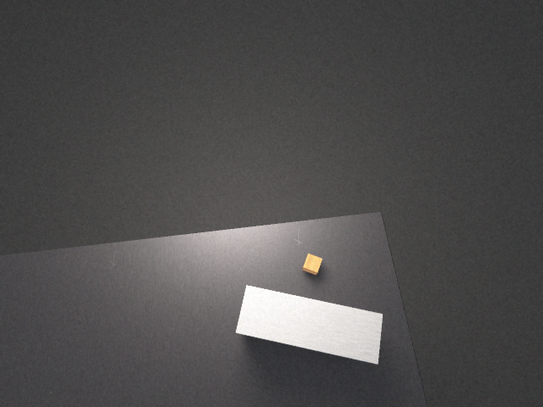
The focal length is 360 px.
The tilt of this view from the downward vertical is 21°.
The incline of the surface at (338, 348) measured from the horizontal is 0°.
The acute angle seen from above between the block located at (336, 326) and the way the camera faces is 77°.
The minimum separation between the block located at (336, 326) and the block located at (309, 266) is 2 in.
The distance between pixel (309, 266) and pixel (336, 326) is 6 in.
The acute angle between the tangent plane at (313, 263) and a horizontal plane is 0°.
